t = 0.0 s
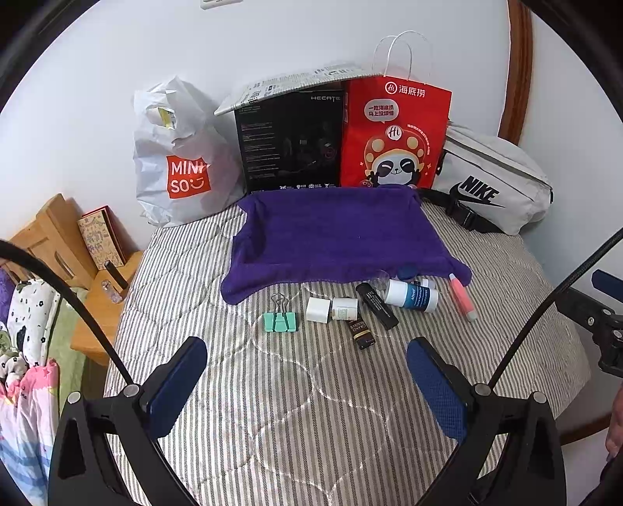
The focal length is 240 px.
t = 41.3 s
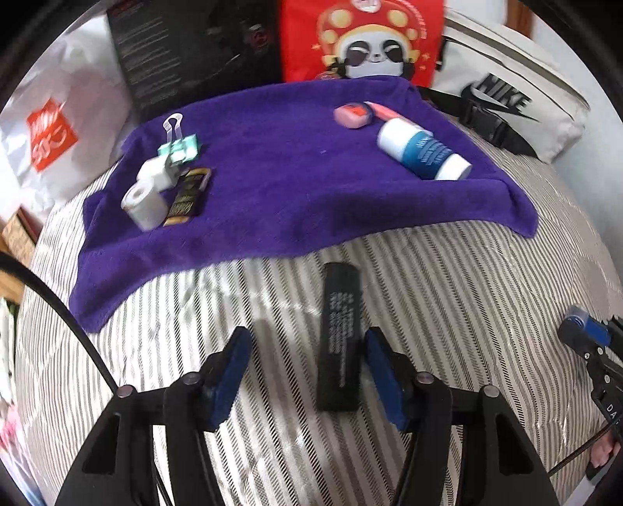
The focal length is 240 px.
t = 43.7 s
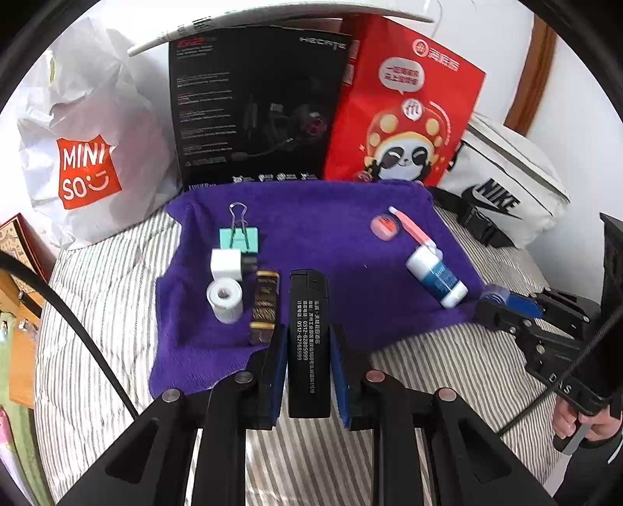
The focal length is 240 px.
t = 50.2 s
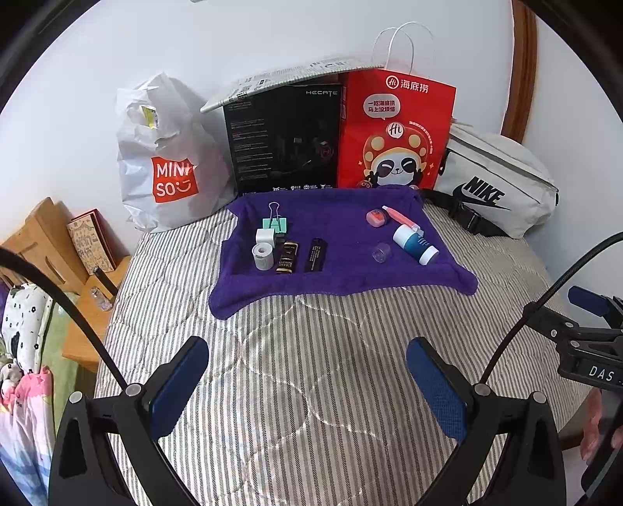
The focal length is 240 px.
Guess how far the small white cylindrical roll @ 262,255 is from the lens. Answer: Its depth is about 335 millimeters.
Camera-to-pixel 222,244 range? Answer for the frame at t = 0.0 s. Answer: Maybe 425 millimeters.
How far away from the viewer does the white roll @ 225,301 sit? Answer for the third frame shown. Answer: Its depth is about 187 millimeters.
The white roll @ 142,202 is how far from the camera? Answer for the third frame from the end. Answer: Depth: 138 millimeters.
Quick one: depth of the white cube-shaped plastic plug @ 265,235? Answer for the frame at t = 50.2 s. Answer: The depth is 367 millimeters.
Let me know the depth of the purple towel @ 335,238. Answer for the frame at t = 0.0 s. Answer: About 420 millimeters from the camera.
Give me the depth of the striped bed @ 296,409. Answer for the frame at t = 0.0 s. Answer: 242 millimeters or so.
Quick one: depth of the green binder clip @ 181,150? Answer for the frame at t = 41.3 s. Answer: Somewhere near 190 millimeters.
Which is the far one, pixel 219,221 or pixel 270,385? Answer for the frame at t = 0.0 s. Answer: Pixel 219,221 is the more distant one.
